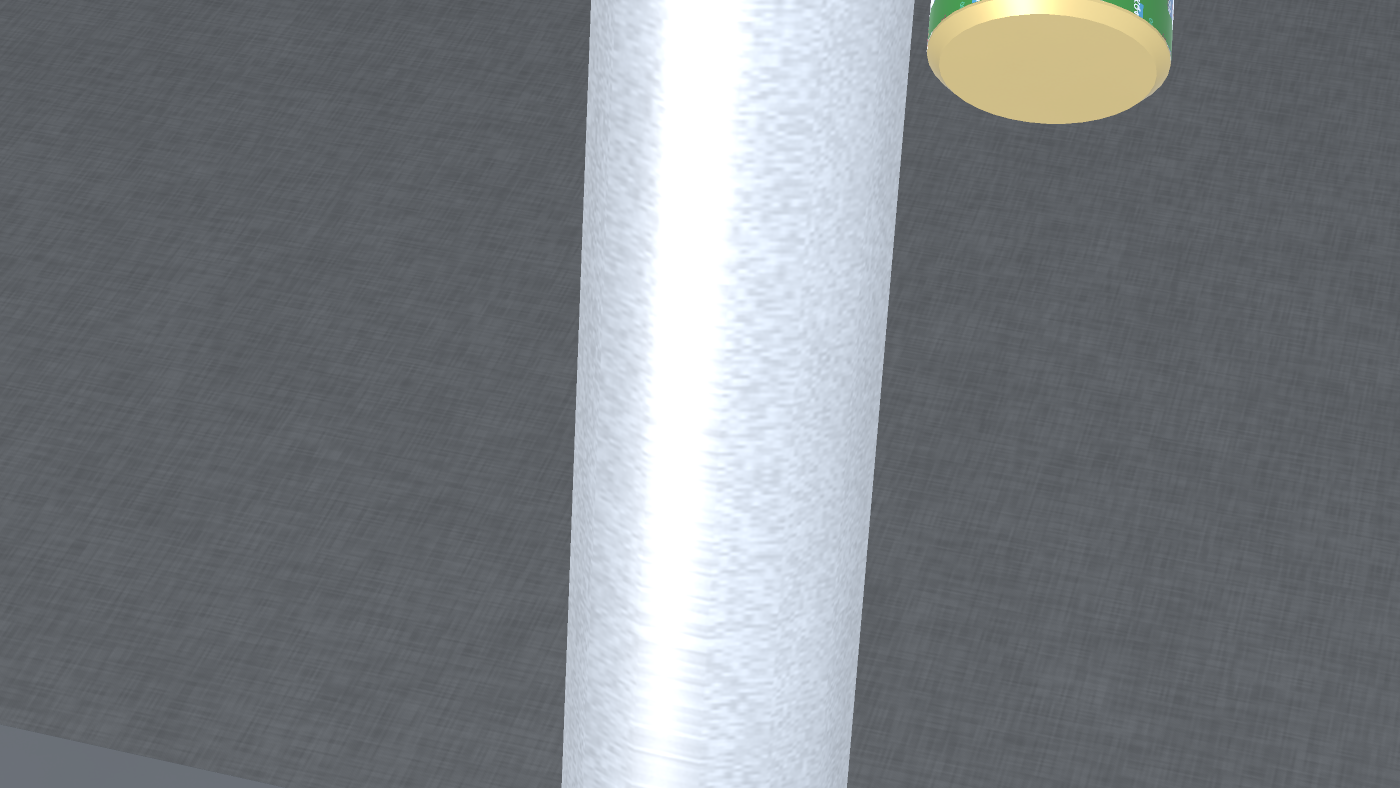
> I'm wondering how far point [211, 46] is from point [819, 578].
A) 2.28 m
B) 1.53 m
A
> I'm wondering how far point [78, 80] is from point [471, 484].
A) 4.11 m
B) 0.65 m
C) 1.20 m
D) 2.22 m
B
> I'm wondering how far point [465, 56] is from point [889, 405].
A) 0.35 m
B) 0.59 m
B
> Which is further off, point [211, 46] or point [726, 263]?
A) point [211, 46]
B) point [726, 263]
A
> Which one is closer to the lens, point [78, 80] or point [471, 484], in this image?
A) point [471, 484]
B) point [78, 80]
A
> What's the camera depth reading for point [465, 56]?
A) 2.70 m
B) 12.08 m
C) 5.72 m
A
